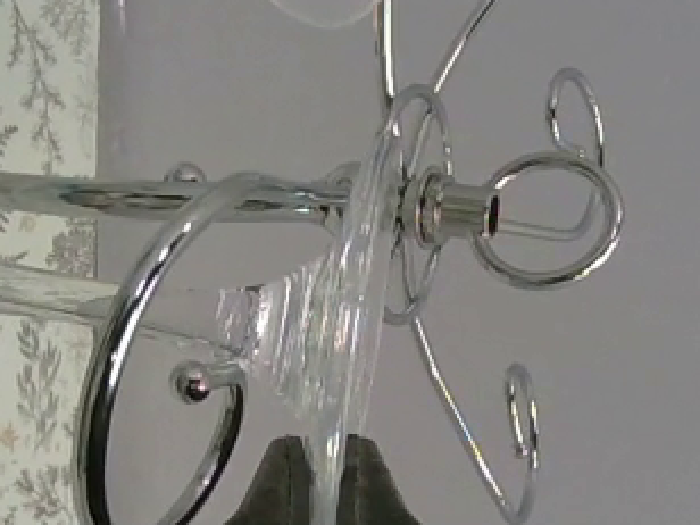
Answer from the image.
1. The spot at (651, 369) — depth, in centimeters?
45.2 cm.
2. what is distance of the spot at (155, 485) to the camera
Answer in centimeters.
61.0 cm.
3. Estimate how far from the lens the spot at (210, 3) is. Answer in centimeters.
55.4 cm.
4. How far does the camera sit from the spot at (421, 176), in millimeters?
208 mm.
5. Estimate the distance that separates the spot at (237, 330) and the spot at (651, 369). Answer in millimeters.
385 mm.
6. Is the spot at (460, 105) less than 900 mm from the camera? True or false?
True.
